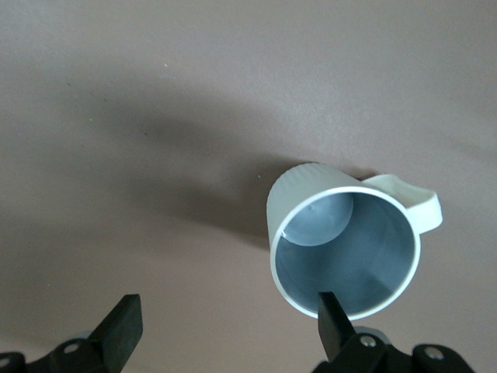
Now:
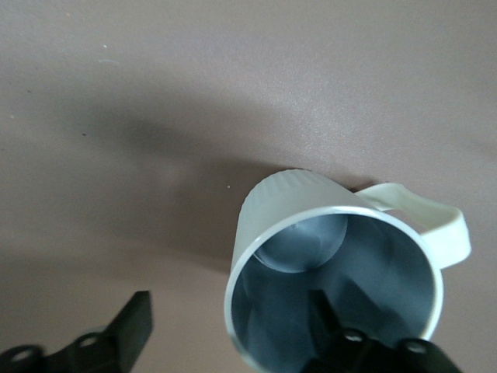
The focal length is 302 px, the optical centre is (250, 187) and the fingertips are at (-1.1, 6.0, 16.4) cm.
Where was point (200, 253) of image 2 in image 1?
[236, 230]
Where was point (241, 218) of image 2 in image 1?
[270, 201]
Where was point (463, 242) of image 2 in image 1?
[436, 214]
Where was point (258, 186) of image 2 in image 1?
[284, 175]
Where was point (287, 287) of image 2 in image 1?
[309, 257]
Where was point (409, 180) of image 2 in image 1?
[403, 172]
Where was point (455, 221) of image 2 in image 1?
[431, 199]
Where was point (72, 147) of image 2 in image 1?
[136, 143]
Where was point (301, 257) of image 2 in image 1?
[316, 232]
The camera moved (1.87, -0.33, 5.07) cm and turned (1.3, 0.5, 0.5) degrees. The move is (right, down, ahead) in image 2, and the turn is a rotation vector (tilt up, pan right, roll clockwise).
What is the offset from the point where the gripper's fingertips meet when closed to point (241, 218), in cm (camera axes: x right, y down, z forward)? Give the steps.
In image 1: (270, 201)
Lens distortion: small
With the camera's turn undone = (270, 201) rotated by (-1.3, -0.5, -0.5) degrees = (268, 208)
Shift in x = 268 - 241 = 27 px
Pixels from centre = 268 - 250 = 18 px
Depth = (focal length * move right - pixels from centre * move ahead) / shift = (302 * 1.87 - 18 * 5.07) / 27 = (564.74 - 91.26) / 27 = 473.48 / 27 = 17.5 cm
Right of the camera = (x - centre x) * depth / focal length = (241 - 250) * 17.5 / 302 = -0.5 cm
Down from the camera = (y - centre y) * depth / focal length = (218 - 187) * 17.5 / 302 = 1.8 cm
Offset = (right, down, depth) - fingertips = (-0.5, 1.8, 17.5) - (-1.1, 6.0, 16.4) = (0.6, -4.2, 1.1) cm
If I closed now, would that point be between the fingertips? no
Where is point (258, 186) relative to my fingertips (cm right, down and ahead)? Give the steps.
In image 1: (284, 175)
Lens distortion: small
With the camera's turn undone = (284, 175) rotated by (-1.3, -0.5, -0.5) degrees = (281, 182)
Shift in x = 281 - 258 = 23 px
Pixels from centre = 281 - 250 = 31 px
Depth = (focal length * move right - pixels from centre * move ahead) / shift = (302 * 1.87 - 31 * 5.07) / 23 = (564.74 - 157.17) / 23 = 407.57 / 23 = 17.7 cm
Right of the camera = (x - centre x) * depth / focal length = (258 - 250) * 17.7 / 302 = 0.5 cm
Down from the camera = (y - centre y) * depth / focal length = (186 - 187) * 17.7 / 302 = -0.1 cm
Offset = (right, down, depth) - fingertips = (0.5, -0.1, 17.7) - (-1.1, 6.0, 16.4) = (1.6, -6.1, 1.3) cm
If I closed now, would that point be between the fingertips? no
